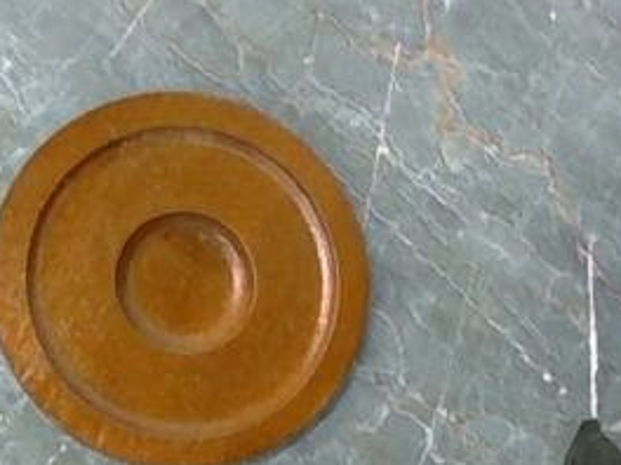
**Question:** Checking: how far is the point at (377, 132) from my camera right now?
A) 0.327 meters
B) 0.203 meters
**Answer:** A

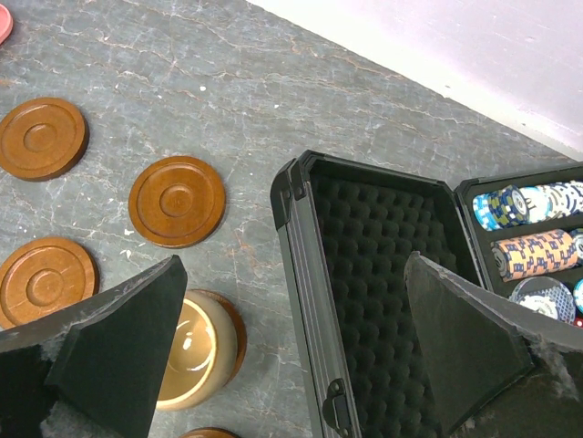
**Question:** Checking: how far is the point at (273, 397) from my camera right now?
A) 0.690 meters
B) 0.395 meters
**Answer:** B

